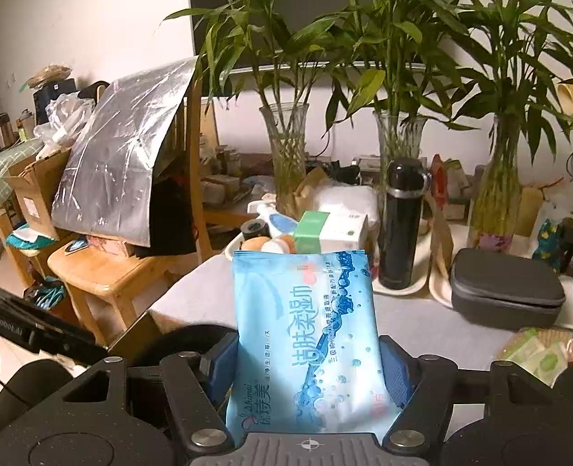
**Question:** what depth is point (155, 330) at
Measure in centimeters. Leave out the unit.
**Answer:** 36.6

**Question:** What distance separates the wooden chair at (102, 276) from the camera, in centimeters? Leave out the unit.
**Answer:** 77.3

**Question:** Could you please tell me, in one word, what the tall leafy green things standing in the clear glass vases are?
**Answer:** Plants

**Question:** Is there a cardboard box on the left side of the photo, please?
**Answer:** Yes, there is.

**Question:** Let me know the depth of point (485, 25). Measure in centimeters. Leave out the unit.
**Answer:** 44.5

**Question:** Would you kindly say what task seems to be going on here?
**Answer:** The gripper seems to be picking up or holding a light blue packet over a table.

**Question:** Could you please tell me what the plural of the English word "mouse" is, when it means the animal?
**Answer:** The plural of "mouse" is "mice".

